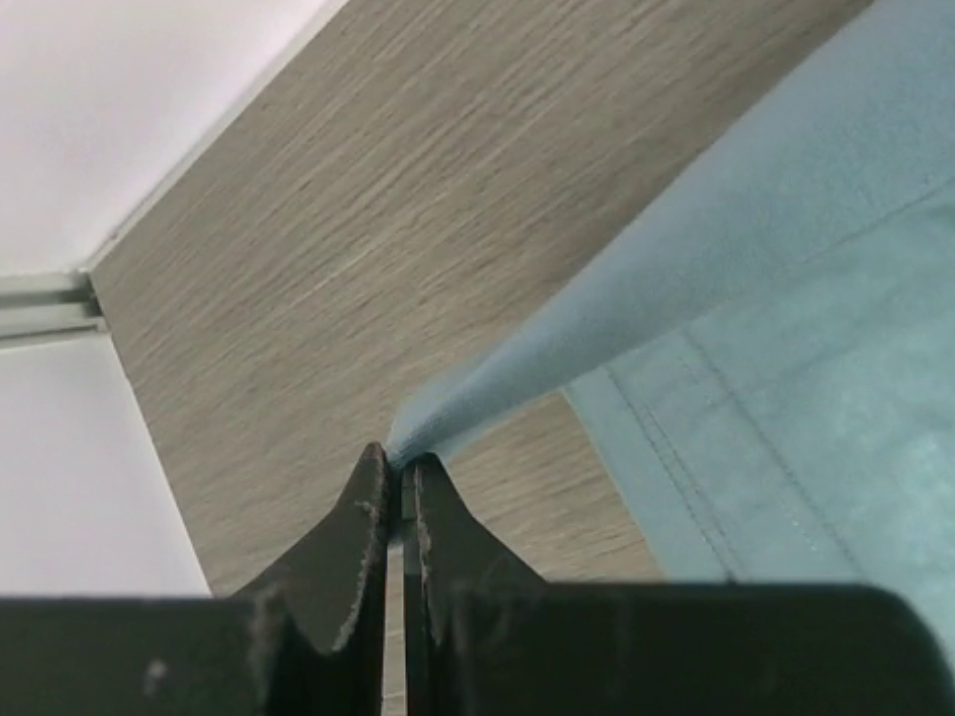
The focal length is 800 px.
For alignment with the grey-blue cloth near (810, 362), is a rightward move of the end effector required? Yes
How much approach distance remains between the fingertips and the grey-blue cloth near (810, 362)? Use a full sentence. Projected onto the approach axis, the distance from the fingertips to the grey-blue cloth near (810, 362) comes to 49 millimeters.
